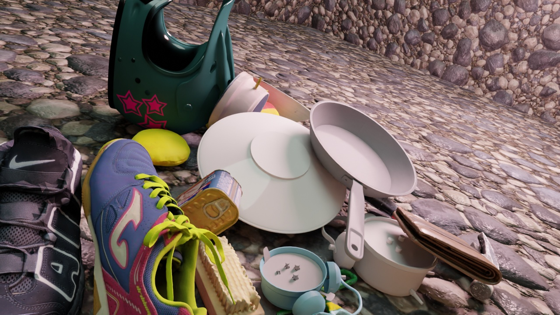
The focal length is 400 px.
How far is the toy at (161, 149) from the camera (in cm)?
65.9
